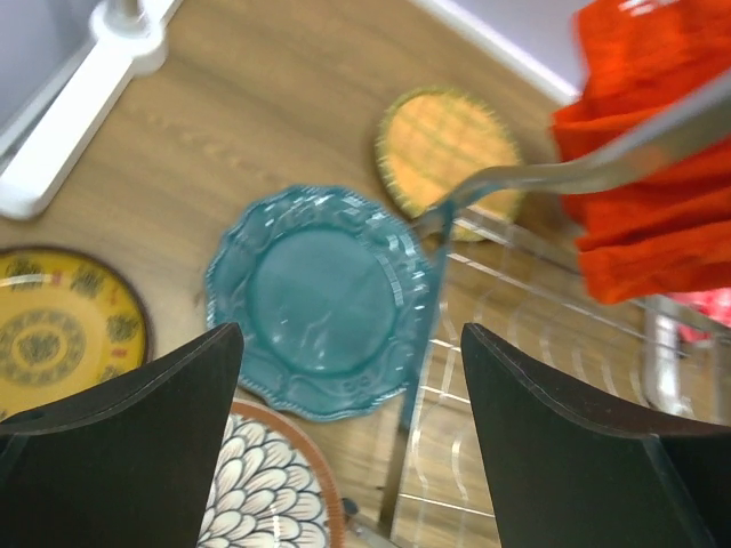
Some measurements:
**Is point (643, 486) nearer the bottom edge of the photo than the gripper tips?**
yes

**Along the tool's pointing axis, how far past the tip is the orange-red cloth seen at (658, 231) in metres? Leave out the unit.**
0.17

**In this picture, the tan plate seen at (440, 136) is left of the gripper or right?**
right

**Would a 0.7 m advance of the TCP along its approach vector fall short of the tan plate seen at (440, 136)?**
no

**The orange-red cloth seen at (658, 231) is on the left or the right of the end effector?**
right

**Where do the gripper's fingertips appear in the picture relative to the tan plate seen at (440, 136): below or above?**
below

